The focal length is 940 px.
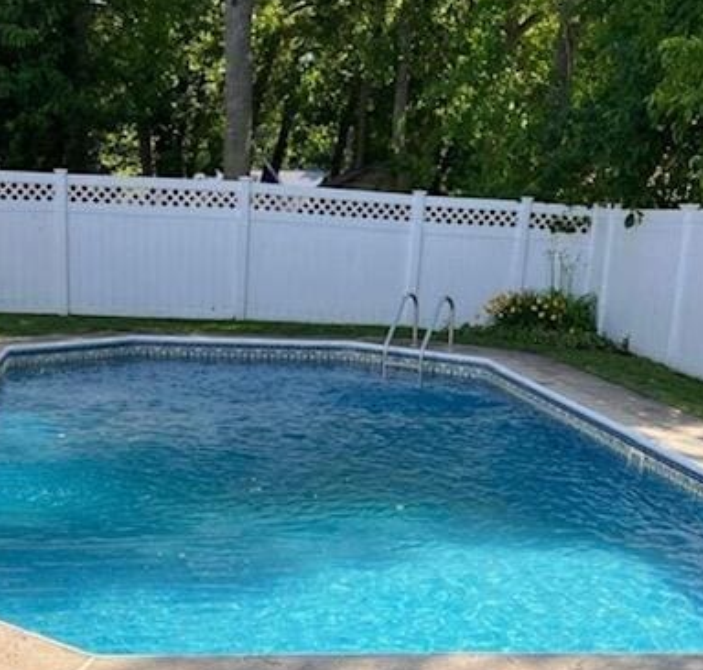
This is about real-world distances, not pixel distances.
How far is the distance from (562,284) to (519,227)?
3.38ft

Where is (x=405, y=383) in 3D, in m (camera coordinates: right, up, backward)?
(0.62, -0.56, -10.88)

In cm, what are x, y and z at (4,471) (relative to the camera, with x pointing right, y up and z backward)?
(-253, -99, -672)

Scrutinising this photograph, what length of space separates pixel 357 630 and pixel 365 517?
1.66m

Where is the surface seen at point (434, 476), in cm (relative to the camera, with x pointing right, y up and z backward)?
(64, -111, -735)

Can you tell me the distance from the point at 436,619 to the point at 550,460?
3393 mm

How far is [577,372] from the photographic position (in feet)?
35.1

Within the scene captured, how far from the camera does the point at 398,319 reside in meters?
12.7

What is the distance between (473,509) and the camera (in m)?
6.63

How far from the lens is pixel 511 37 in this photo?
19.0 metres

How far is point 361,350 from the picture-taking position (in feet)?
39.0

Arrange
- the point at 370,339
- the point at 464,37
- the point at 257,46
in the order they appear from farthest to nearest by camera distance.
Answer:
the point at 257,46 > the point at 464,37 > the point at 370,339

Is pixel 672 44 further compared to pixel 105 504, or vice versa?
pixel 672 44

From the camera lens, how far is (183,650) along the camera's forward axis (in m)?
4.26

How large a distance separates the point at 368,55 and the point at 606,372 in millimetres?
11920

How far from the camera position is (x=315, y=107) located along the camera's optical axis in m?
27.2

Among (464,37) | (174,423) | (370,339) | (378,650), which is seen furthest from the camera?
(464,37)

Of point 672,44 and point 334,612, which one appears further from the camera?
point 672,44

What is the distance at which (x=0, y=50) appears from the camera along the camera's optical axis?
15.5 m

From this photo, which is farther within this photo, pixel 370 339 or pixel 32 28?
pixel 32 28

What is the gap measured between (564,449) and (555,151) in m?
6.85

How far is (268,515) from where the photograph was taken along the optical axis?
6.20 metres

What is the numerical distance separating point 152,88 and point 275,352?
8.61m
